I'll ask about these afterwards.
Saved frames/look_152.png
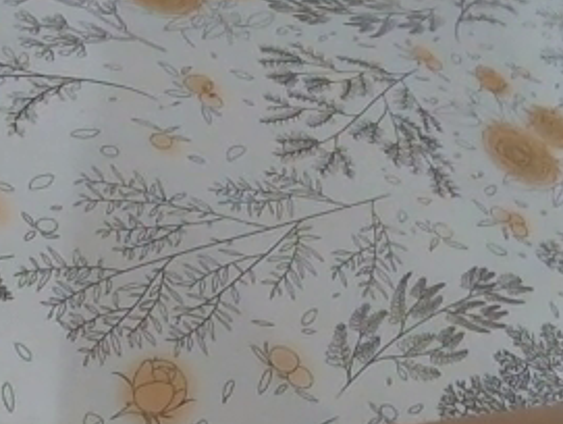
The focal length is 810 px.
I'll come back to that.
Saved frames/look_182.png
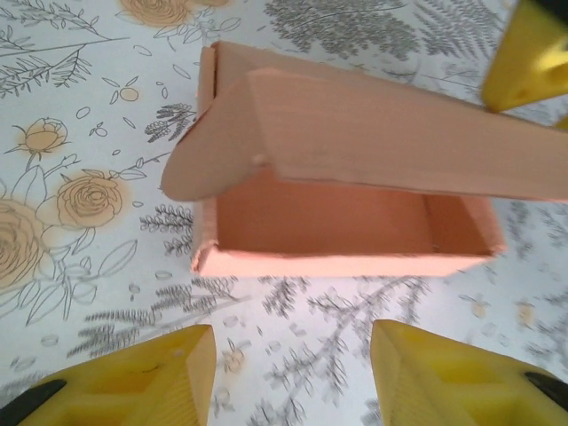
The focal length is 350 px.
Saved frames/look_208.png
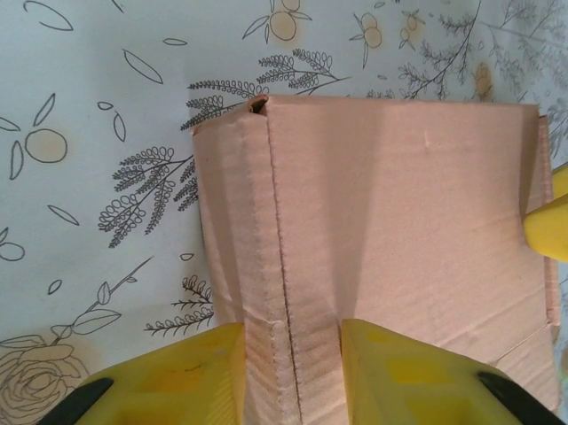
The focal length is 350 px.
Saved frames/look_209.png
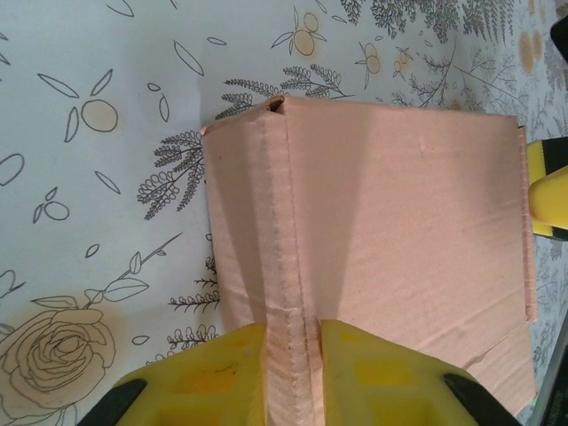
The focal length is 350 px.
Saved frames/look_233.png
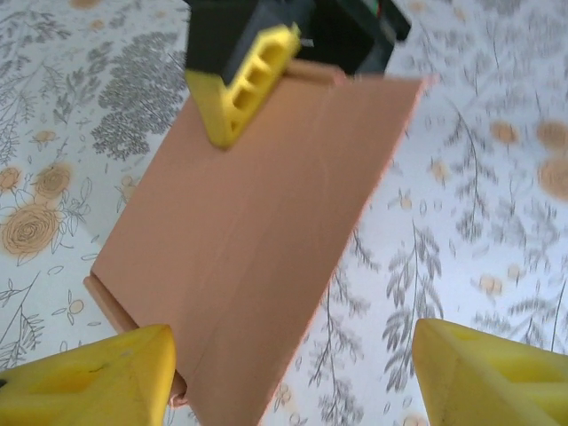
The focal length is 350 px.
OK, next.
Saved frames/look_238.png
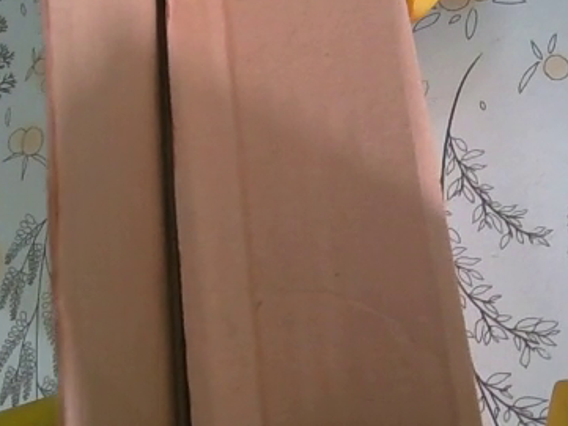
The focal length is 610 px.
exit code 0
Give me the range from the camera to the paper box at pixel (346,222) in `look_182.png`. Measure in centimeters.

19.7 centimeters

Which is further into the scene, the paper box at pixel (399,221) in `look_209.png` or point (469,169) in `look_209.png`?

point (469,169) in `look_209.png`

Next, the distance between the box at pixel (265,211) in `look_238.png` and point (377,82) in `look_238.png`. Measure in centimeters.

2.4 centimeters

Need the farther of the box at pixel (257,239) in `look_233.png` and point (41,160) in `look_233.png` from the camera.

point (41,160) in `look_233.png`

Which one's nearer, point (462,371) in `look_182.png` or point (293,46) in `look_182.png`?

point (462,371) in `look_182.png`

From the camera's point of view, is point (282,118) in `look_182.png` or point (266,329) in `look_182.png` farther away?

point (266,329) in `look_182.png`

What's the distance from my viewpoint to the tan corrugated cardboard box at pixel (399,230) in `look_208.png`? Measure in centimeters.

10.6 centimeters

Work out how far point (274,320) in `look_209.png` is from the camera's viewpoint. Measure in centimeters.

9.0 centimeters

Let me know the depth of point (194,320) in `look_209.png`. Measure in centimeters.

11.3 centimeters

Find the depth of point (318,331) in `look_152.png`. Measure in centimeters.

26.7 centimeters

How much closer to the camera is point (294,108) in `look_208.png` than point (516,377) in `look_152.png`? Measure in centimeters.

20.9 centimeters

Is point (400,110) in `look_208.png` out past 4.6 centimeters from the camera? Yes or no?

yes

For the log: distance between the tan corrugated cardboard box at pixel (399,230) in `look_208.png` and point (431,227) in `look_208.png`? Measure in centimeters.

1.6 centimeters

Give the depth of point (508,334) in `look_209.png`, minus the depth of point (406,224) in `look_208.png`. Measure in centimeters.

5.8 centimeters

